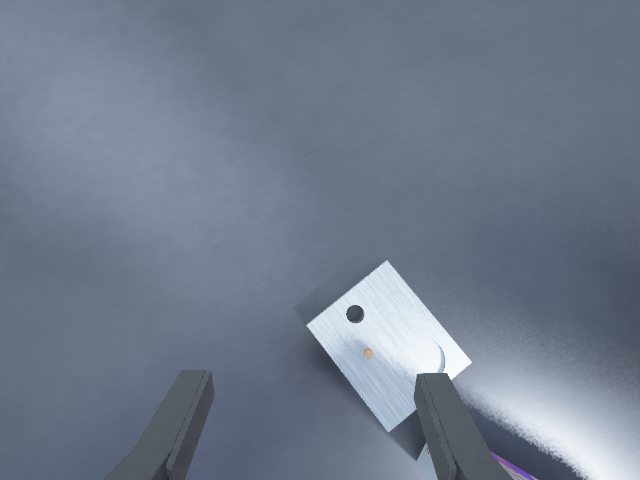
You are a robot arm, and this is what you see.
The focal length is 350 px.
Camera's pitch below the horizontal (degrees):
81
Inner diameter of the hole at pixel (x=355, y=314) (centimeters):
1
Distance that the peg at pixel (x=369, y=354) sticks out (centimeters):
1
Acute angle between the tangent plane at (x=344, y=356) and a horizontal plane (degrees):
0
